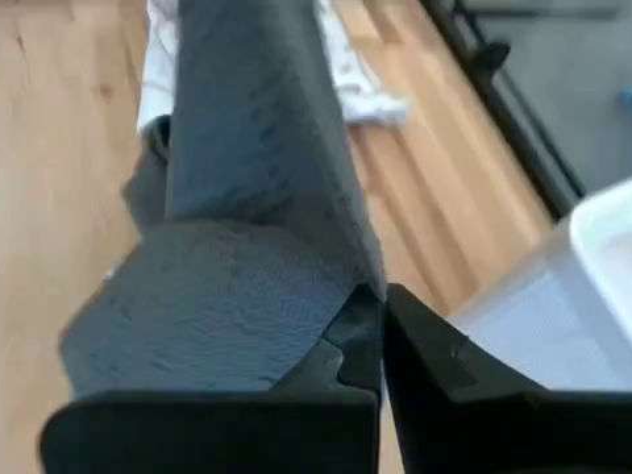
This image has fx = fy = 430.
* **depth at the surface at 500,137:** 0.527 m
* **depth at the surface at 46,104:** 0.402 m
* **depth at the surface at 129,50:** 0.450 m
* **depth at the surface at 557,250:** 0.207 m
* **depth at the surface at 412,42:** 0.565 m
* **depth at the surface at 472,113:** 0.533 m
